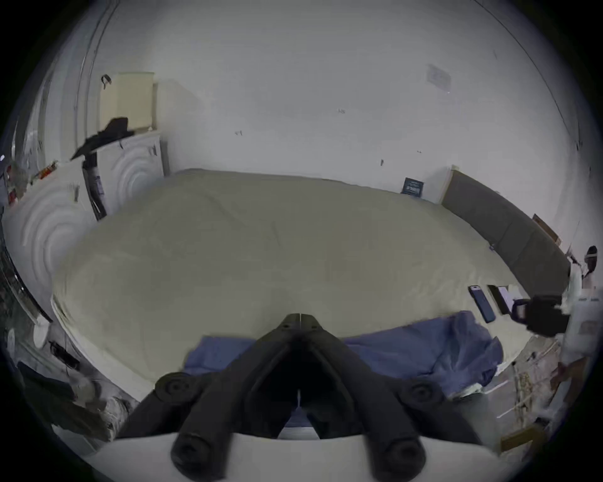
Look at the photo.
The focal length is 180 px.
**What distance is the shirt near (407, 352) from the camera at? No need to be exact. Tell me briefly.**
24 centimeters.

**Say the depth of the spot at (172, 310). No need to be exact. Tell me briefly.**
About 27 centimeters.

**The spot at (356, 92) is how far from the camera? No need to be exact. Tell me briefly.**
Approximately 80 centimeters.

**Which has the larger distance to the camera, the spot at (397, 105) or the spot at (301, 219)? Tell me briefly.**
The farther one is the spot at (397, 105).

